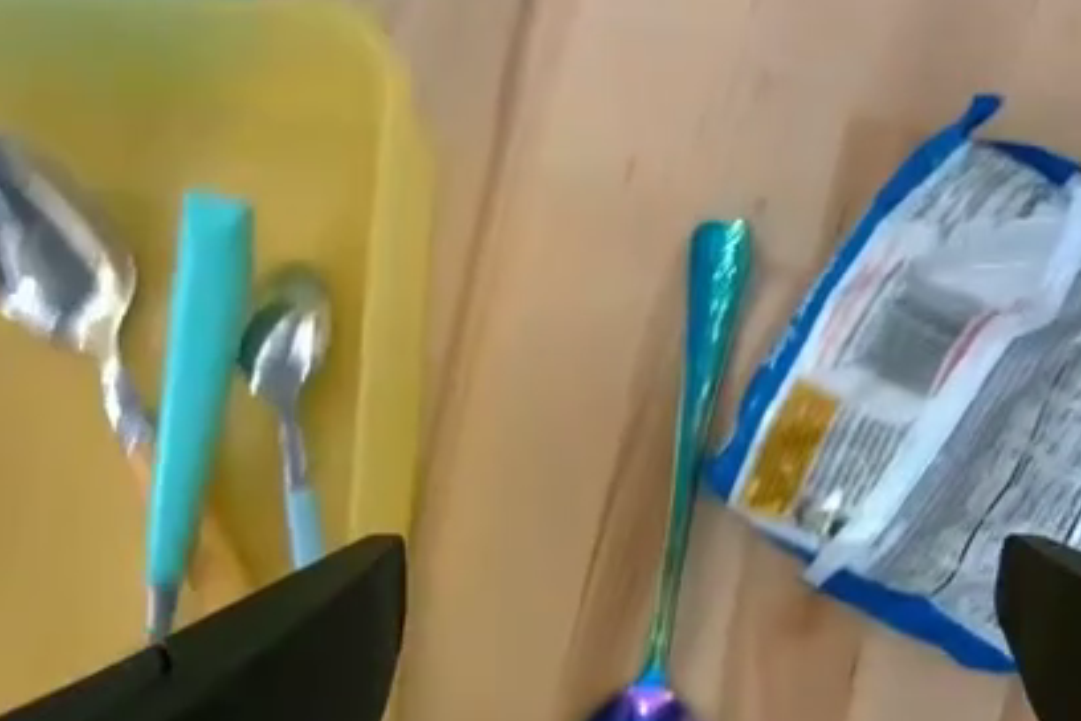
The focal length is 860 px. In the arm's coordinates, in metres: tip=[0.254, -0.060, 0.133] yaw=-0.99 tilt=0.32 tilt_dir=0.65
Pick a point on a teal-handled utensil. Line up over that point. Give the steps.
Teal-handled utensil: pixel (213, 261)
Spot straight below the gripper: (677, 472)
Error right in the picture ≈ -0.125 m
Error up in the picture ≈ 0.059 m
Picture right, in the arm's axes = (cos(yaw), sin(yaw)) = (cos(-0.99), sin(-0.99)) = (0.549, -0.836)
Picture up, in the arm's axes = (-sin(yaw), cos(yaw)) = (0.836, 0.549)
Move = error right × picture right + error up × picture up = -0.125 × (0.549, -0.836) + 0.059 × (0.836, 0.549) = (-0.019, 0.137) m
Target = tip + move = (0.254, -0.060) + (-0.019, 0.137) = (0.235, 0.077) m
Distance to move = √((-0.019)² + 0.137²) = 0.138 m
Lined up before the move (within 0.02 m)? 0.138 ≥ 0.02, so no
